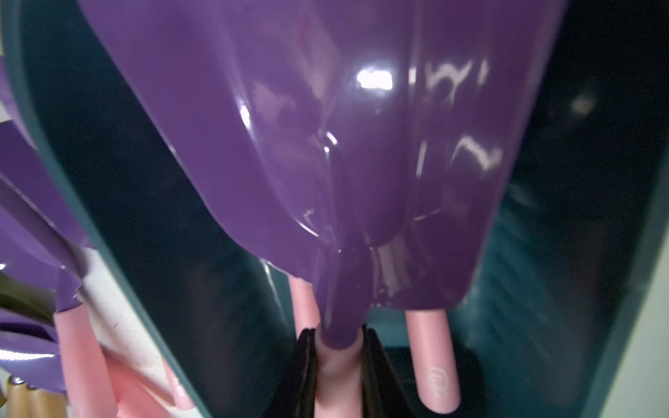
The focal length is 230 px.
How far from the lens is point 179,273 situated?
0.333 ft

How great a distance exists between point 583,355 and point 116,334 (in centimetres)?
32.1

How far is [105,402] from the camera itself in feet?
0.663

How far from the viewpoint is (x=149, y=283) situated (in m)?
0.091

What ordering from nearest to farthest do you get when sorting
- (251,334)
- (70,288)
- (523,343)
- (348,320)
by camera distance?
(348,320) → (523,343) → (251,334) → (70,288)

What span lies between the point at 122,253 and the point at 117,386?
0.249 meters

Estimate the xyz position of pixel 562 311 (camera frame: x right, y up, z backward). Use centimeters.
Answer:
(8.9, -3.8, -9.1)

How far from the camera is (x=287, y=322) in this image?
17.3cm

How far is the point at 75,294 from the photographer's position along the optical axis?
185mm

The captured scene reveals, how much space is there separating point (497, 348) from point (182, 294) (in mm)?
168

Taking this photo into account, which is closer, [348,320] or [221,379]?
[348,320]

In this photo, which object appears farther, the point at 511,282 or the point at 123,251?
the point at 511,282

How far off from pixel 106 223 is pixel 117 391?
258mm

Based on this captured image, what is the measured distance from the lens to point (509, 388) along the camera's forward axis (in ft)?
0.417

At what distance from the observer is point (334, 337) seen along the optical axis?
3.12 inches

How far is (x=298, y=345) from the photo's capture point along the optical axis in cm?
8.3

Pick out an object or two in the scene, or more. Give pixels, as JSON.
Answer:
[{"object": "purple shovel", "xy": [325, 145]}]

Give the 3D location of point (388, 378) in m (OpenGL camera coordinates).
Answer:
(0.016, -0.047, -0.069)
